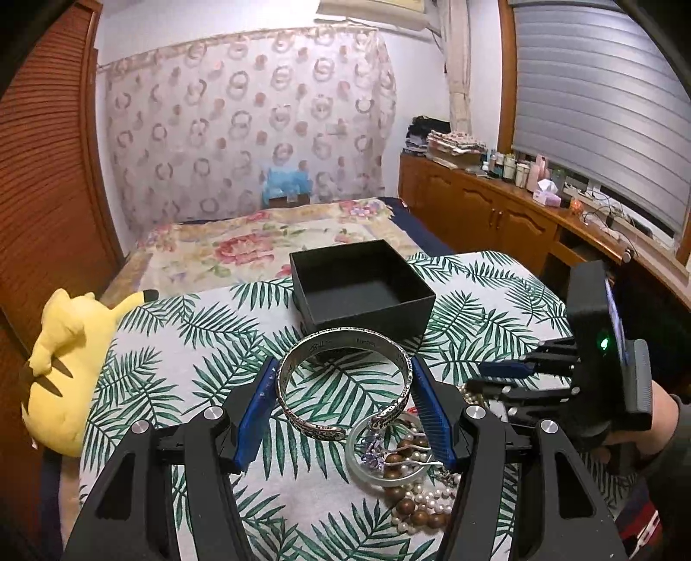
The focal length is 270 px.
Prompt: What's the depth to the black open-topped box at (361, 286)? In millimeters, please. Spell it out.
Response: Three hundred sixty-one millimetres

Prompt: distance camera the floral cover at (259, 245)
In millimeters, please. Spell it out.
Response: One thousand eighty-five millimetres

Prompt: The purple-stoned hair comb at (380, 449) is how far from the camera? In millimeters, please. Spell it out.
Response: One hundred seventy-eight millimetres

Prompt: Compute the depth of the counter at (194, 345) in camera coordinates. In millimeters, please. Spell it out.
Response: Two hundred seventy millimetres

